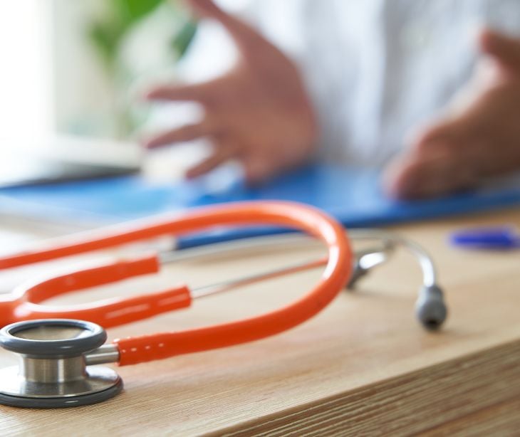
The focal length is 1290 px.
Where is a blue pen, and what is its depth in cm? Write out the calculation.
Pixel: (486, 238)
Edge pixels: (450, 238), (519, 238)
Span in pixels = 519 − 450 = 69 px
Real span ≈ 5.5 cm
Distance = focal length × real span / span in pixels = 1290 × 5.5 / 69 = 102.8 cm
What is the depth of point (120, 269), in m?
0.791
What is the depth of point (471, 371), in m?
0.753
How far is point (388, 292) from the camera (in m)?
0.872
